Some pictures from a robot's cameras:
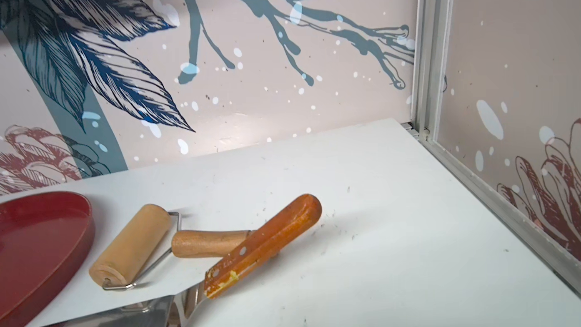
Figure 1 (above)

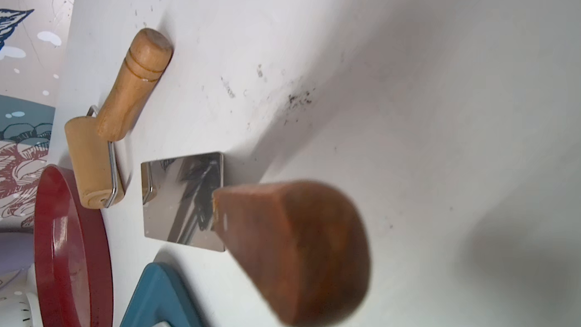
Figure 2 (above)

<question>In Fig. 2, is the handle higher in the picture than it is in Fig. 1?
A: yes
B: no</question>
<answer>A</answer>
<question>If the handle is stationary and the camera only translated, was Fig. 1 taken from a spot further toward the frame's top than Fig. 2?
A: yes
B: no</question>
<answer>A</answer>
